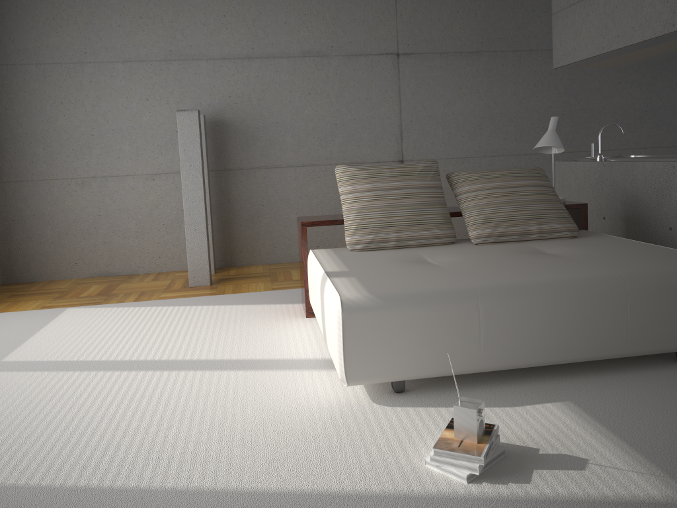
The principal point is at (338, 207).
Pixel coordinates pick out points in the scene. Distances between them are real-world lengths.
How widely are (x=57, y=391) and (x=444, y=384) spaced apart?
2054 millimetres

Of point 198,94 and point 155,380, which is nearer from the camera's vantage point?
point 155,380

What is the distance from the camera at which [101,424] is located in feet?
8.85

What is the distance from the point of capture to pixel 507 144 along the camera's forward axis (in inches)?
274

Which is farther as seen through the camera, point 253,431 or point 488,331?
point 488,331

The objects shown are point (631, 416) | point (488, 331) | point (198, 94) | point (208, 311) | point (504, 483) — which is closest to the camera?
point (504, 483)

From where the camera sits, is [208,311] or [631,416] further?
[208,311]

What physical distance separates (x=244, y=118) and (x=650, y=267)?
14.9 ft

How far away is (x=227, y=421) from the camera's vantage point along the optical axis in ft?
8.75

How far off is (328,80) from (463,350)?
173 inches

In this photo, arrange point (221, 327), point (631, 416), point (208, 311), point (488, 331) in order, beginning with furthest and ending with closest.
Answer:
1. point (208, 311)
2. point (221, 327)
3. point (488, 331)
4. point (631, 416)

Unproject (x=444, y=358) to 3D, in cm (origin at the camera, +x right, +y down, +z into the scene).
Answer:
(51, 73, 281)

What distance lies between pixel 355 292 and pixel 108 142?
447cm

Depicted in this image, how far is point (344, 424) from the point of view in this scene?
8.46 ft

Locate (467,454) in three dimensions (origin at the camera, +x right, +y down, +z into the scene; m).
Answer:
(0.46, 0.88, 2.09)

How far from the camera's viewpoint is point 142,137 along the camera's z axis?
20.9 feet

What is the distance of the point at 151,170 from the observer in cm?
640

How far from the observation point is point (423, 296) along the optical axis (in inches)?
110

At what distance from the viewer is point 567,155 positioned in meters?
7.07

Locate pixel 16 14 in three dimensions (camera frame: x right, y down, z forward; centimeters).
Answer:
(-336, -201, 609)

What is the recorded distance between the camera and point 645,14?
4.57m

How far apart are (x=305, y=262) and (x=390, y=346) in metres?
1.63

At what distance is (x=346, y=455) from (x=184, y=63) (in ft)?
16.7
